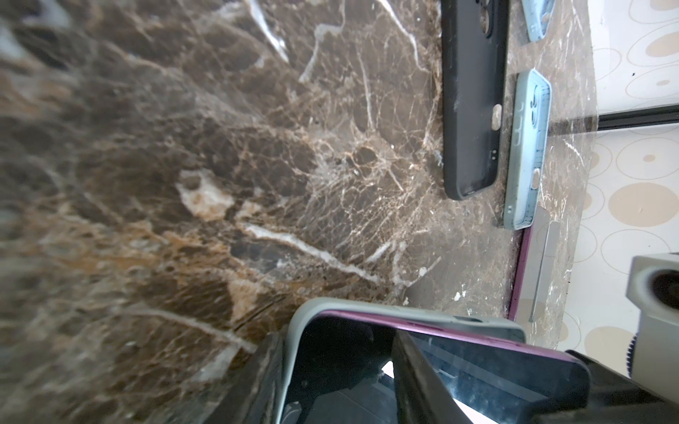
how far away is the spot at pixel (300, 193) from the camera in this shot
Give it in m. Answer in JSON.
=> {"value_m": 0.098}
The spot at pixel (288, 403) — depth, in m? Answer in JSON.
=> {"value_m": 0.097}
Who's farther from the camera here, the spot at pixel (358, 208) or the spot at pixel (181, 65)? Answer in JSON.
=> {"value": "spot at pixel (358, 208)"}
